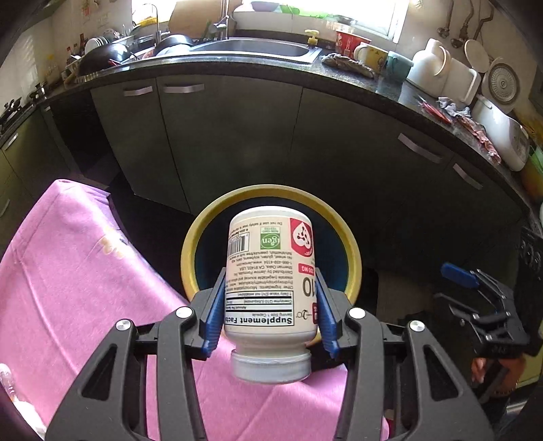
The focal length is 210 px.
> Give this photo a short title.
Robot gripper at work in a kitchen
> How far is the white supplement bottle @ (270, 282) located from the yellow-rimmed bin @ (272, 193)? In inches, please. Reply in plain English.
I'd say 9.7 in.
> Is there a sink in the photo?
Yes, there is a sink set into the counter at the top.
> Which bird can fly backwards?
The hummingbird
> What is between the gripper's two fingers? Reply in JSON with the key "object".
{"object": "supplement bottle"}
